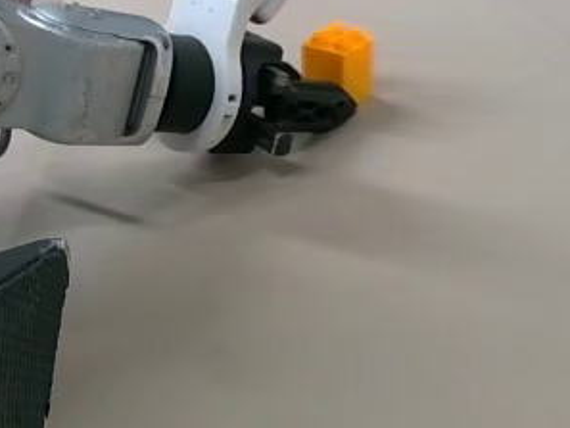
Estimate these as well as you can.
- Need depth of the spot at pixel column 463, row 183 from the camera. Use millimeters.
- 382 mm
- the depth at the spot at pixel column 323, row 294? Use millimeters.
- 315 mm
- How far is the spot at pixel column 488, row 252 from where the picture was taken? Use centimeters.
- 33.5 cm
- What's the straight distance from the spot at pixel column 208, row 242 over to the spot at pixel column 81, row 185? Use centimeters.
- 8.9 cm
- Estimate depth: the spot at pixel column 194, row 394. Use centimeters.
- 27.3 cm
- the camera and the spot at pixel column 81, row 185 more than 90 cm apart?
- No
